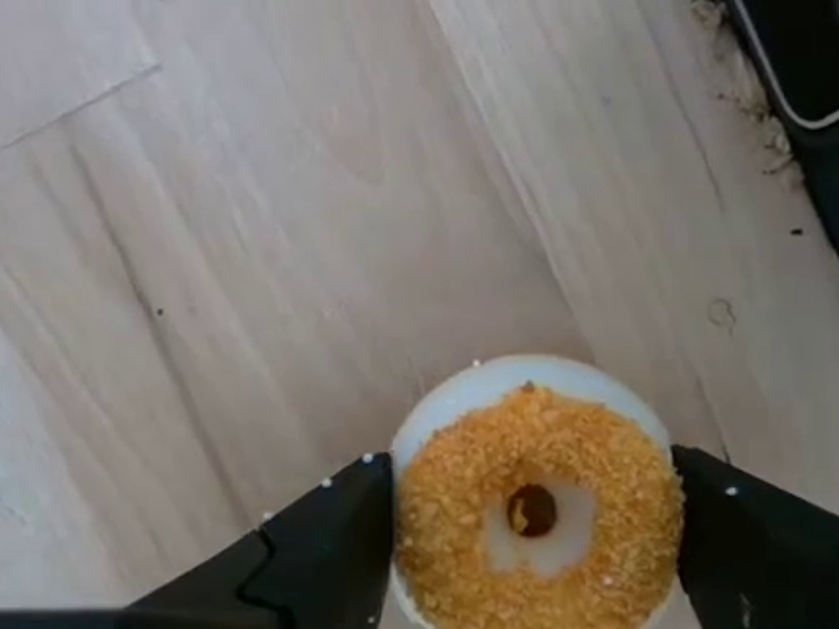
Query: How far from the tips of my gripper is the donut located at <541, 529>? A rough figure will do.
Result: about 0.02 m
